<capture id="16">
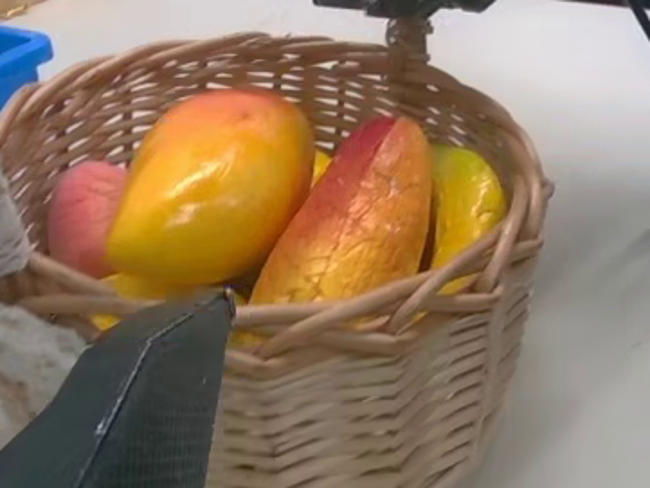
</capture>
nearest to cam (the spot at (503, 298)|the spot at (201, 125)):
the spot at (503, 298)
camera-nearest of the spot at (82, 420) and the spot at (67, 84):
the spot at (82, 420)
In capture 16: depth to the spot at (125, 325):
8 cm
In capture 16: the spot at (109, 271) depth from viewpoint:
26 cm
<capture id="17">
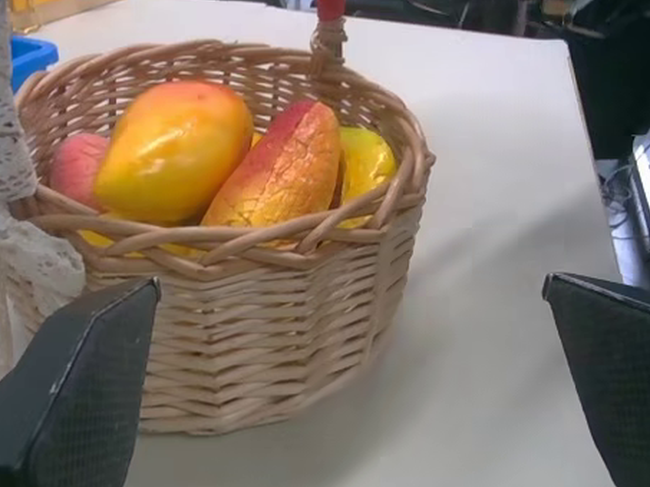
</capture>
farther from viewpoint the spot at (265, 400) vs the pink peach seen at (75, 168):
the pink peach seen at (75, 168)
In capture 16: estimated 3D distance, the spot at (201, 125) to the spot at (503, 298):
12 cm
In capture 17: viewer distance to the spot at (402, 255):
23 cm
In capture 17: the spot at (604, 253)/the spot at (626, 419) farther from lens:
the spot at (604, 253)
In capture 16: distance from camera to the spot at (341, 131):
33 cm
